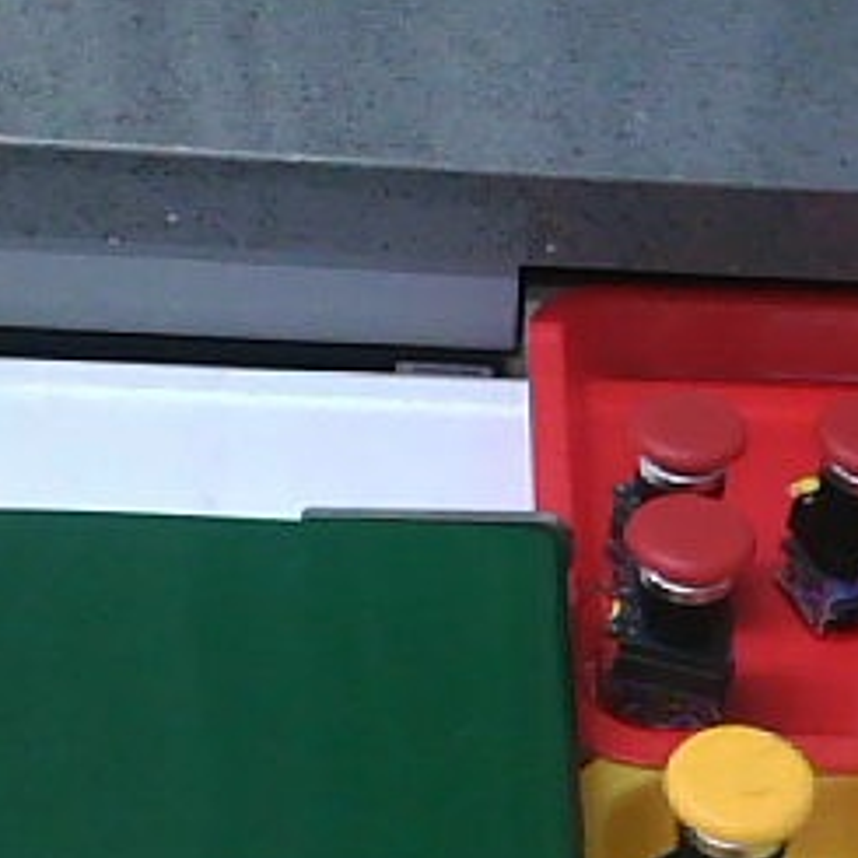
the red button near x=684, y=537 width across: 0.037 meters.
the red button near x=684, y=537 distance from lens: 0.495 meters.
